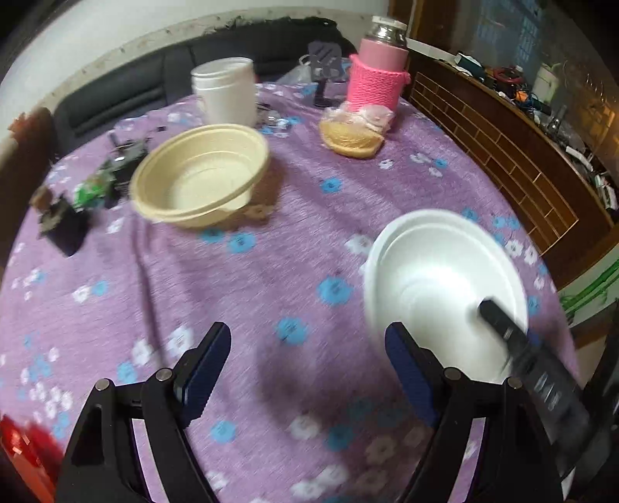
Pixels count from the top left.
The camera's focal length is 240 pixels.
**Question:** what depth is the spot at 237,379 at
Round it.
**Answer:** Approximately 0.15 meters.

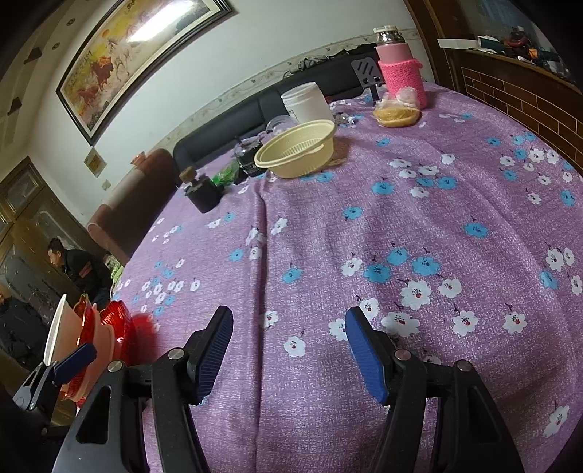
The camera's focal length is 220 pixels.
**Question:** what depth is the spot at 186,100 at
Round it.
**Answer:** Approximately 1.35 meters.

